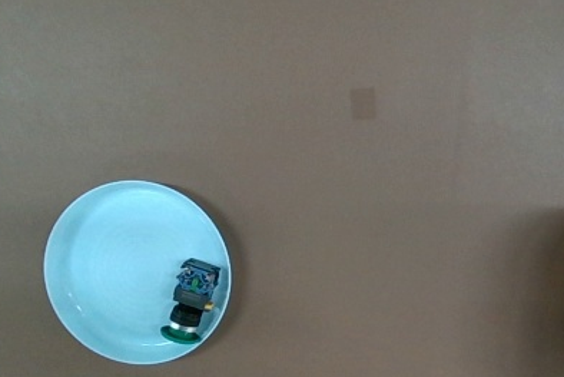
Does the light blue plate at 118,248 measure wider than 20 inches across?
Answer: No
